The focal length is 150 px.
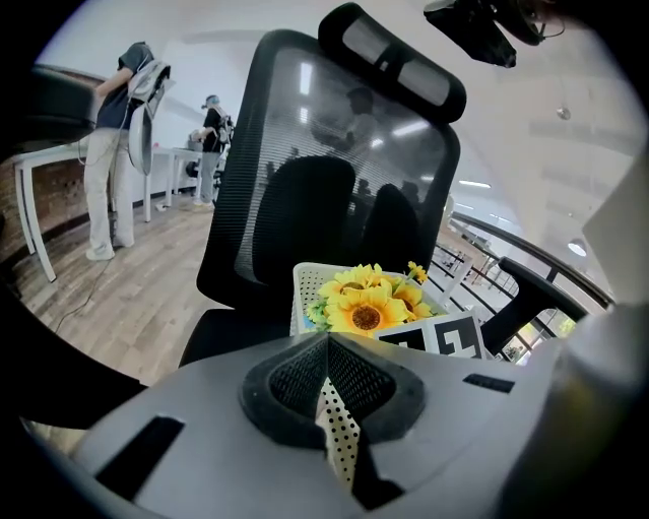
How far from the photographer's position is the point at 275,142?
0.200 meters

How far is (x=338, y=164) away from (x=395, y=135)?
0.149 meters

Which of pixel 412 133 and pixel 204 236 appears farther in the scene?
pixel 204 236

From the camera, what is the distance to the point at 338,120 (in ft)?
0.693

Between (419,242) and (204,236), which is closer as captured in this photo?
(419,242)

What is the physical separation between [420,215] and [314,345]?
1.170 feet

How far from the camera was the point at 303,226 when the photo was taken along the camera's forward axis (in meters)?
0.265

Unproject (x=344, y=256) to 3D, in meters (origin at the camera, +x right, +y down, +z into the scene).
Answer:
(0.041, -0.006, 0.304)

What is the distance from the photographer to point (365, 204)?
27.7cm

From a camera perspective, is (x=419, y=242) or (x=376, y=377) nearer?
(x=376, y=377)

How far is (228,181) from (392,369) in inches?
11.58

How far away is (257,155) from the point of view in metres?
0.200

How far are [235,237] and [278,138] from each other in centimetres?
17.8

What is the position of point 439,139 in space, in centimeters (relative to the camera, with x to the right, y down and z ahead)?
(28.0, -29.3, 26.1)

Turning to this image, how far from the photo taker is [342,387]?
0.086 meters

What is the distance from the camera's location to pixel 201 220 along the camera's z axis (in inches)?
55.72

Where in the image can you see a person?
[116, 152]

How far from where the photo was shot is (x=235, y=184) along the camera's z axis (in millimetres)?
209
